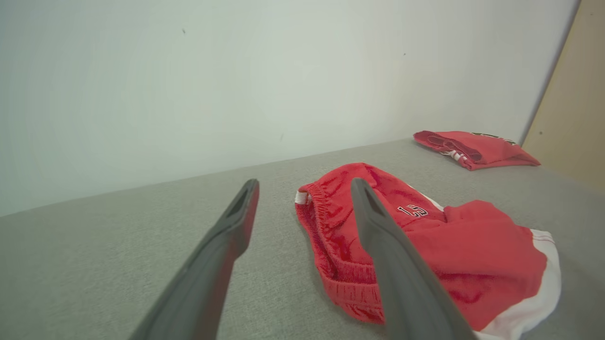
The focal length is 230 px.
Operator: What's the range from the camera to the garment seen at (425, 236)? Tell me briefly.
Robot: About 21.7 centimeters.
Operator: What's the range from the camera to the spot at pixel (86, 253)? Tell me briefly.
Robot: About 24.9 centimeters.
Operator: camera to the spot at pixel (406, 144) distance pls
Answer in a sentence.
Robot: Its depth is about 54.2 centimeters.
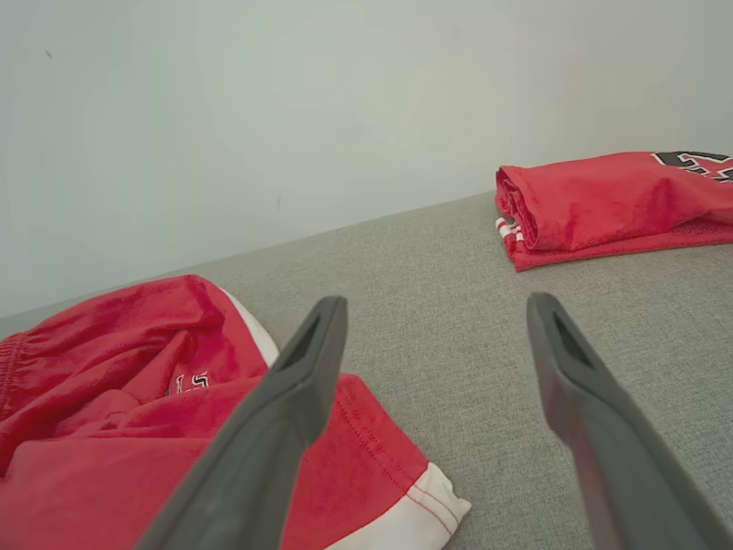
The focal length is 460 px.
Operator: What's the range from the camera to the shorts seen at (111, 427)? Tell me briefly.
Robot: About 25.3 centimeters.
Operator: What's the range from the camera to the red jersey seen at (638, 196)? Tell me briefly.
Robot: About 30.4 centimeters.
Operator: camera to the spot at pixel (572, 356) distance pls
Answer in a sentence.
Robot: Its depth is about 8.6 centimeters.
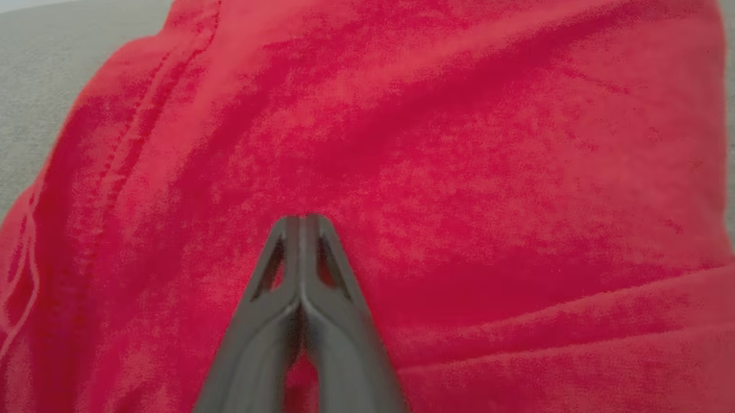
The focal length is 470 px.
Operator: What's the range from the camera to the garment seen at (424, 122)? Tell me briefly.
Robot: About 12.6 centimeters.
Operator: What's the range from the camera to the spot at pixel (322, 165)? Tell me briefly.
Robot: About 12.2 centimeters.
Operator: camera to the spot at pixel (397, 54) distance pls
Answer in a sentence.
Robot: Its depth is about 13.2 centimeters.
